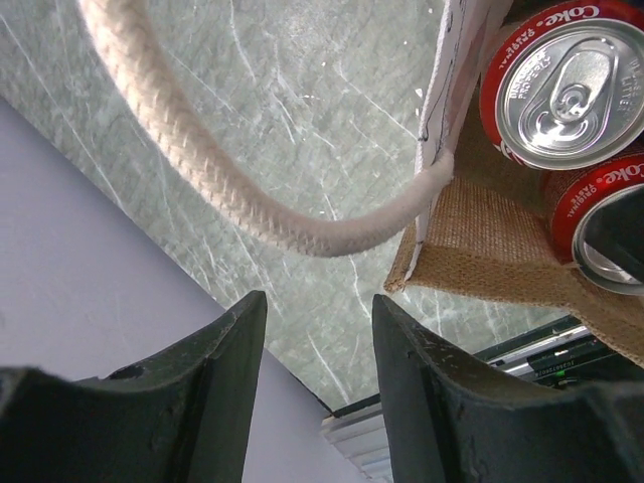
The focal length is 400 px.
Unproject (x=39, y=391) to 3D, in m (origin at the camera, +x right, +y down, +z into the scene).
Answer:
(-0.026, 0.014, 0.036)

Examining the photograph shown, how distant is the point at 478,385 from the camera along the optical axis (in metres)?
0.072

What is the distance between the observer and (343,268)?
1.201 ft

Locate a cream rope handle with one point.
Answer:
(201, 170)

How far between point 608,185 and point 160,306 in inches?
16.46

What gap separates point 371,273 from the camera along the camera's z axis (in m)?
0.358

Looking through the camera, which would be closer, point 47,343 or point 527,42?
point 527,42

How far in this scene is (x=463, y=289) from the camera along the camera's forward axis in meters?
0.164

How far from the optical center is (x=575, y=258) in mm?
174

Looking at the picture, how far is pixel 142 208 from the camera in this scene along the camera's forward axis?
41.8 cm

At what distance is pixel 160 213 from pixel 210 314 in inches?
5.42

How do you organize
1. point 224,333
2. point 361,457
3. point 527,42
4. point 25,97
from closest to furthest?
point 224,333 → point 527,42 → point 25,97 → point 361,457

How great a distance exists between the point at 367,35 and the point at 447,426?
260mm

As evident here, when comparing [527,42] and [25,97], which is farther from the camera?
[25,97]

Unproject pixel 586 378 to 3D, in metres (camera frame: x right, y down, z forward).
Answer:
(0.214, 0.109, 0.314)

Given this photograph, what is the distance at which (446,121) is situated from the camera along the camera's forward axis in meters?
0.155

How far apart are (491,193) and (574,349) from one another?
18.1 cm

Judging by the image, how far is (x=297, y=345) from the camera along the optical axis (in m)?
0.441
